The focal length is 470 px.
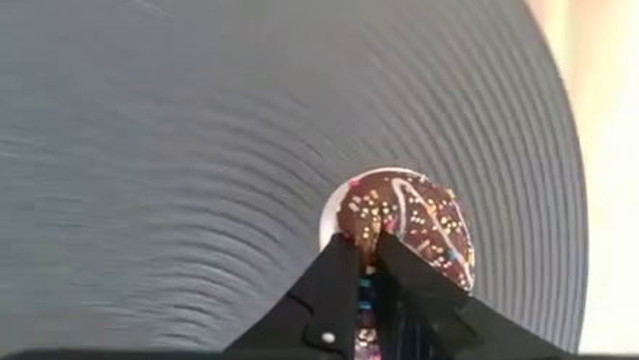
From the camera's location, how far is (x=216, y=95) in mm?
127

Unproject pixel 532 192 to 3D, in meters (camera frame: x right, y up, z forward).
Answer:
(0.078, -0.005, 0.173)

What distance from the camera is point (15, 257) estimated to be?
0.363ft

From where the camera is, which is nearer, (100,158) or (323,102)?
(100,158)

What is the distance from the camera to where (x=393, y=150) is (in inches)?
5.92

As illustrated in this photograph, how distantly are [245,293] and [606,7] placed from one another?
7.05 inches

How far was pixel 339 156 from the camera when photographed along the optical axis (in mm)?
143

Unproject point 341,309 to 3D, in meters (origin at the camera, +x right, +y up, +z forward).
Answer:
(0.003, -0.019, 0.069)

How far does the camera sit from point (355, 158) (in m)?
0.146

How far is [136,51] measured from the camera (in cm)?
11.8

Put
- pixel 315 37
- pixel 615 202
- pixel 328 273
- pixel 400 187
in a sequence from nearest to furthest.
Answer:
pixel 328 273, pixel 400 187, pixel 315 37, pixel 615 202

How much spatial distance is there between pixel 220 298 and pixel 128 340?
0.027 metres

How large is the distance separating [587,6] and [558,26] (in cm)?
1.7

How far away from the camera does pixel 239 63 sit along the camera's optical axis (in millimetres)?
128

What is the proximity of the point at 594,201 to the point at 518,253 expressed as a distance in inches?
2.13

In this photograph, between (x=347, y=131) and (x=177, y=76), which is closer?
(x=177, y=76)

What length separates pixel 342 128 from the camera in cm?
14.2
